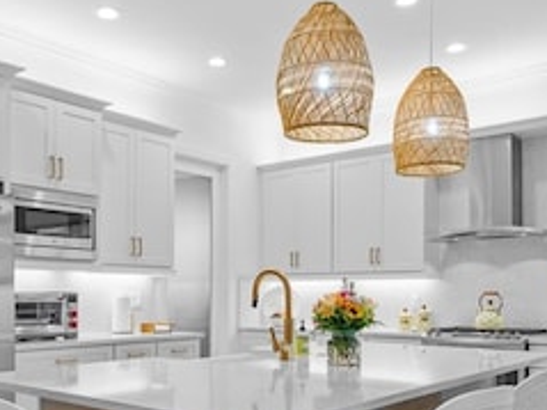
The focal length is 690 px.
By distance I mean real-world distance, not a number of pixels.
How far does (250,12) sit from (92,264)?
6.74ft

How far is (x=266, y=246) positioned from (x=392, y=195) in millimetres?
1457

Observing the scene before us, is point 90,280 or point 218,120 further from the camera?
point 218,120

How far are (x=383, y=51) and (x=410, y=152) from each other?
2.13m

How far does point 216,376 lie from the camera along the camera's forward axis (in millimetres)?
2614

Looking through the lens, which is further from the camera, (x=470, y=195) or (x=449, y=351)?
(x=470, y=195)

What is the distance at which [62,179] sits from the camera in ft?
15.6

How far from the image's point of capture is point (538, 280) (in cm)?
565

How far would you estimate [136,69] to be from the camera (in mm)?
5948

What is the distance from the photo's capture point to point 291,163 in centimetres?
680

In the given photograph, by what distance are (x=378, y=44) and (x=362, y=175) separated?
4.19ft

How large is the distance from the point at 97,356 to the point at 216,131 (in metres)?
2.85

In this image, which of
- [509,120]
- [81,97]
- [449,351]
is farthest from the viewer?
[509,120]

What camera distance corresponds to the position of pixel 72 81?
546 cm

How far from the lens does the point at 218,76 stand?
612 centimetres

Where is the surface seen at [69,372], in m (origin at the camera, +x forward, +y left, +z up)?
(2.70, 0.84, -0.68)

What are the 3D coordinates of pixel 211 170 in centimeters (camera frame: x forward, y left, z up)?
(671, 61, 30)

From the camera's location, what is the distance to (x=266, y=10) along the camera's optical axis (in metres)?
4.81

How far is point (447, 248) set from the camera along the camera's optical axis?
6.15m

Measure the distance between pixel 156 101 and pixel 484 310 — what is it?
333 centimetres

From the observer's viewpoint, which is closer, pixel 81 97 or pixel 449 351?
pixel 449 351

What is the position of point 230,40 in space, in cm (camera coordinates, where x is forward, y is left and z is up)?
(532, 34, 119)

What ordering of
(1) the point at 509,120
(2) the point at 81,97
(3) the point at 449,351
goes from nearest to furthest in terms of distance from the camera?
(3) the point at 449,351, (2) the point at 81,97, (1) the point at 509,120
